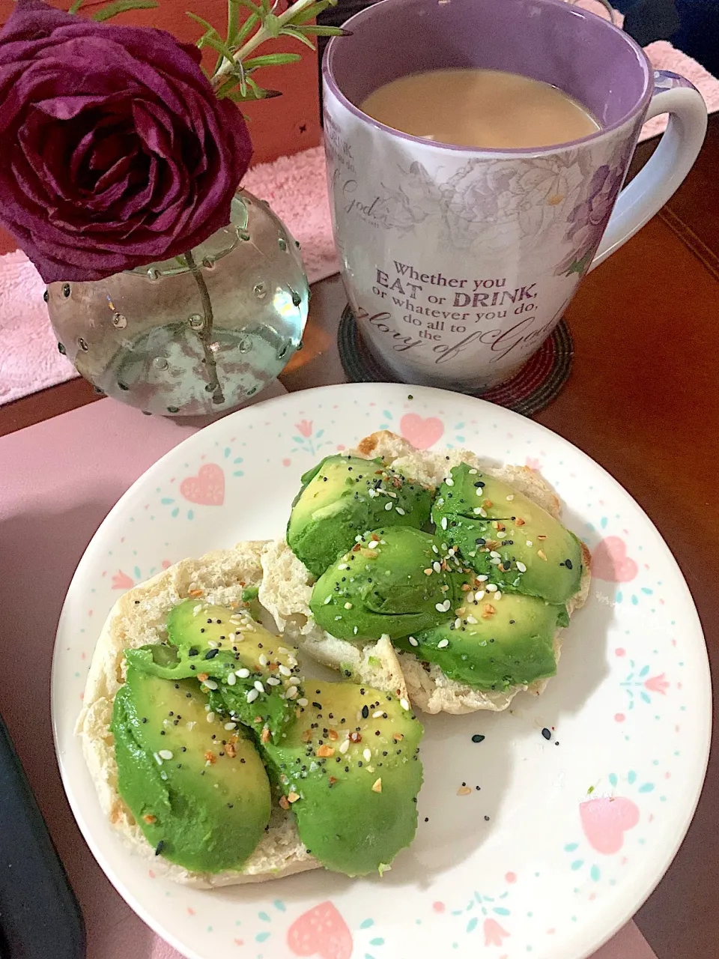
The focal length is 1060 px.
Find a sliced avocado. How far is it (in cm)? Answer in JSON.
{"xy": [187, 774], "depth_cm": 27.3}
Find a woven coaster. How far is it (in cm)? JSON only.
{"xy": [506, 394], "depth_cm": 38.1}
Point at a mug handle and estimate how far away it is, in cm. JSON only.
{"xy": [659, 162], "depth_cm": 34.0}
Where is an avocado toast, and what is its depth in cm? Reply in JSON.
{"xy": [242, 737], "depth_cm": 28.6}
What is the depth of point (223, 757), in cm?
27.8
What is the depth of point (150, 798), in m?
0.273
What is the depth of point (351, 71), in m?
0.318
